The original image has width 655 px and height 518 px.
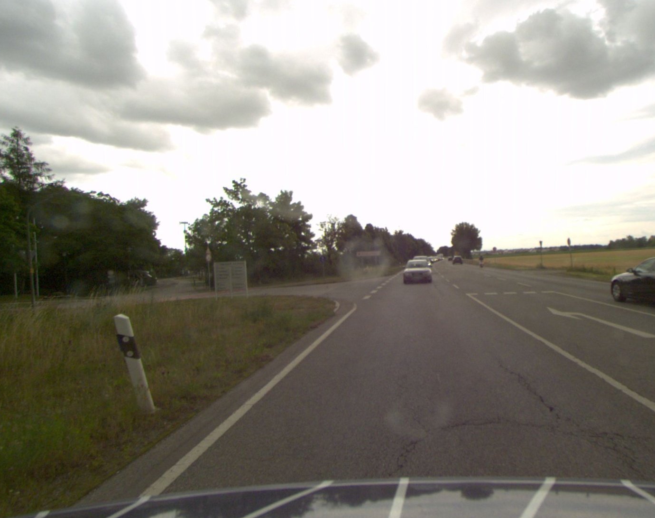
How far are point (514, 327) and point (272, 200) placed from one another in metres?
36.6

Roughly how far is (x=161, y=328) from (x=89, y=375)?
2.62 metres

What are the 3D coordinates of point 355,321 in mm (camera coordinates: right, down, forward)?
(896, 1707, 11857)

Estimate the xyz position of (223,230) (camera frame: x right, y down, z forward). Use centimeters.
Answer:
(-1025, -298, 4833)

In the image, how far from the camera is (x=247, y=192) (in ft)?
136

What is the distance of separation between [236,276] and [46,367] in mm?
13517

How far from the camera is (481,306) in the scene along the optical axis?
13.4m

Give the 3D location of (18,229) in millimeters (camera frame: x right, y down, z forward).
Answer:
(-20300, -1964, 33782)

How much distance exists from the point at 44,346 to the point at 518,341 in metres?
9.05

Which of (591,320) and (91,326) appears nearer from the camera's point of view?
(591,320)

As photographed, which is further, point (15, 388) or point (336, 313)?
point (336, 313)

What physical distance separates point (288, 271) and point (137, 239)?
20007 millimetres

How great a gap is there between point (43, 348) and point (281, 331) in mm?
4347

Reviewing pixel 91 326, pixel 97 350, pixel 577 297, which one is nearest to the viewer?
pixel 97 350

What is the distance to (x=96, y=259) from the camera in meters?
56.3

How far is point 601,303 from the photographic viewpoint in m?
12.8

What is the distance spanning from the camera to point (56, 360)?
8422 millimetres

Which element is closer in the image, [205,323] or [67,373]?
[67,373]

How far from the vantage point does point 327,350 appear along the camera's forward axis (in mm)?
8267

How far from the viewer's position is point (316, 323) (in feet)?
37.9

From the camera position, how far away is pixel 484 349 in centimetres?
733

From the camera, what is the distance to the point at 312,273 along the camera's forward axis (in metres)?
52.9

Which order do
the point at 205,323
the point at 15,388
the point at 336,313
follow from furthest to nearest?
the point at 336,313 → the point at 205,323 → the point at 15,388
